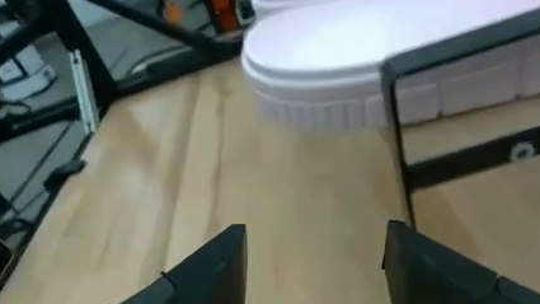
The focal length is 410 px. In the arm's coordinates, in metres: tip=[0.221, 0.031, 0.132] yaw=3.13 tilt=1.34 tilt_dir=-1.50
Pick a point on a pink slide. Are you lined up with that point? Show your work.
Pink slide: at (319, 46)
Where the gripper would land if it went straight down: below the picture
Offset right in the picture ≈ 0.014 m
Offset up in the picture ≈ 0.069 m
Picture right, in the arm's axes = (cos(yaw), sin(yaw)) = (cos(3.13), sin(3.13)) = (-1.000, 0.012)
Picture up, in the arm's axes = (-sin(yaw), cos(yaw)) = (-0.012, -1.000)
Move = offset right × picture right + offset up × picture up = 0.014 × (-1.000, 0.012) + 0.069 × (-0.012, -1.000) = (-0.015, -0.069) m
New position = tip + move = (0.221, 0.031) + (-0.015, -0.069) = (0.206, -0.038) m
Distance to move = √((-0.015)² + (-0.069)²) = 0.071 m
Lined up (within 0.02 m)? 0.071 ≥ 0.02, so no
